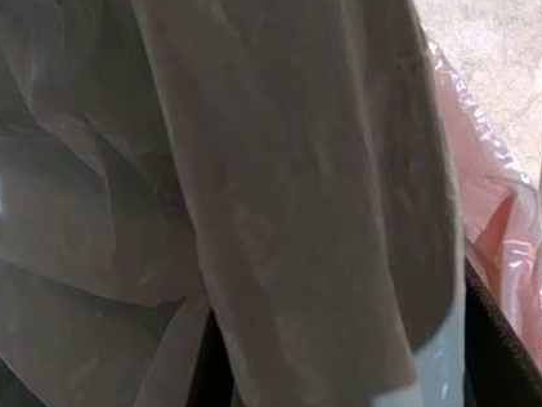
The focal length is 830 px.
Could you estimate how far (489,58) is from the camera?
306 mm

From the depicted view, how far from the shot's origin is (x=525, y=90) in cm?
30.7

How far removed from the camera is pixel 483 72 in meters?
0.306

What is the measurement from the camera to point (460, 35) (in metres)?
0.305
